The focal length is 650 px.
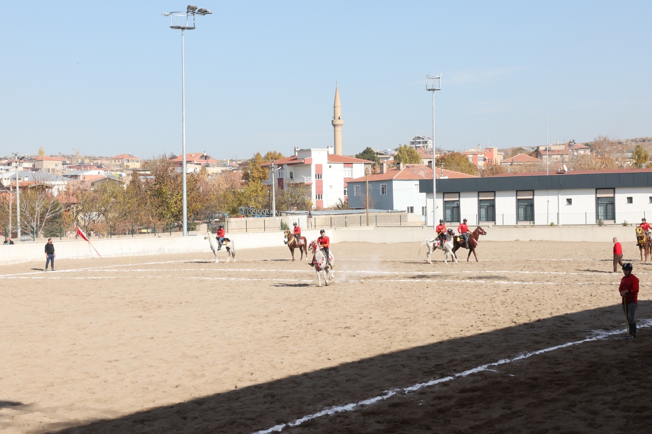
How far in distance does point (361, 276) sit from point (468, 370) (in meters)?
14.4

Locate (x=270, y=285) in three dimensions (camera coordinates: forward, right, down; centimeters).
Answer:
(2330, -199, 245)

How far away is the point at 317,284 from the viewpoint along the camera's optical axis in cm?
2298

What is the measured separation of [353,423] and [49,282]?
20.3 meters

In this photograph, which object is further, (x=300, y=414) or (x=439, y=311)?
(x=439, y=311)

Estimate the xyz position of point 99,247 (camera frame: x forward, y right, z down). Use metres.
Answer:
(37.29, -13.10, 1.76)

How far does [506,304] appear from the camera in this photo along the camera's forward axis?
17672 mm

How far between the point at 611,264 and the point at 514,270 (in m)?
4.73

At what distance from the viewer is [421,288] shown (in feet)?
69.7

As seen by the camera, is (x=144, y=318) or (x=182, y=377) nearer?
(x=182, y=377)

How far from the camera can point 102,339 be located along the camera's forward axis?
14.6 m

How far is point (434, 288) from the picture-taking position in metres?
21.1

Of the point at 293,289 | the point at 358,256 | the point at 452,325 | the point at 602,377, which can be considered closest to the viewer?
the point at 602,377

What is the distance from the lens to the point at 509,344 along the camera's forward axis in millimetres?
12985

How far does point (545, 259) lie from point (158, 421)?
2516 centimetres

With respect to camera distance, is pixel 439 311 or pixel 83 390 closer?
pixel 83 390

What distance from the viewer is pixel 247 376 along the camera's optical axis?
11.3m

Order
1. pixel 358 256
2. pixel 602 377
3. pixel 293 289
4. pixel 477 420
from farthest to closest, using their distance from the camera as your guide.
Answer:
pixel 358 256 → pixel 293 289 → pixel 602 377 → pixel 477 420

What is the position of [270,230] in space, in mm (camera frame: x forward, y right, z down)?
(52538, -4466, 1132)

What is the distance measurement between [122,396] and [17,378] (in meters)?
2.49

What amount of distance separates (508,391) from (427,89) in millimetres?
46054

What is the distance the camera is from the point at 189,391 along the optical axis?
10457mm

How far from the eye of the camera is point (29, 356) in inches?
515
